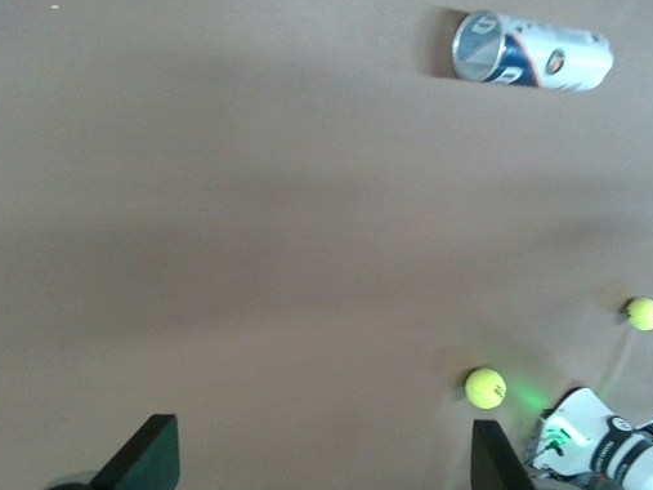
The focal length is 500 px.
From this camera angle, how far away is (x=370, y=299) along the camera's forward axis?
67.7 centimetres

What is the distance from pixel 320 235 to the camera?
1.963 ft

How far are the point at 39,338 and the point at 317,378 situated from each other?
0.34 metres

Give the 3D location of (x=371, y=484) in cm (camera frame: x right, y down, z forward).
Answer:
(7.8, 41.5, 84.9)

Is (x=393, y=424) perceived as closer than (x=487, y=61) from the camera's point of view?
No

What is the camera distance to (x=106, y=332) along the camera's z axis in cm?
52.1

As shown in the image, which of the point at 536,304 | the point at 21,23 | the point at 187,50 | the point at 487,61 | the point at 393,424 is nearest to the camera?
the point at 21,23

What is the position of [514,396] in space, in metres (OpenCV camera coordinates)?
(0.376, 0.303, 0.965)

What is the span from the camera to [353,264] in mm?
640

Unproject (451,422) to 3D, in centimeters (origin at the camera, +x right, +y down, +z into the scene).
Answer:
(22.9, 32.5, 89.3)

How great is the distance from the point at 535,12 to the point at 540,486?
25.71 inches

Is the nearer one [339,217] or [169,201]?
[169,201]

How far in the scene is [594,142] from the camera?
77.5 centimetres

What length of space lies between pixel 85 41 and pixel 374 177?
12.74 inches

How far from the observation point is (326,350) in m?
0.68

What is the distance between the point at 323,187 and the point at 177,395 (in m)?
0.30

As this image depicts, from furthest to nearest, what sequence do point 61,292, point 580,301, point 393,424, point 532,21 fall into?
point 580,301
point 393,424
point 532,21
point 61,292

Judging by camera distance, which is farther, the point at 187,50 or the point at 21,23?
the point at 187,50

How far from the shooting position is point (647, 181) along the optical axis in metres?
0.89

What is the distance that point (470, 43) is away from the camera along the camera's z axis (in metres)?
0.56

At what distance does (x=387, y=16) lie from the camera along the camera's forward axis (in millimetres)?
530

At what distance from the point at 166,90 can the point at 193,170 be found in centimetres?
7.8

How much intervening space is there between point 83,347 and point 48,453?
0.434ft
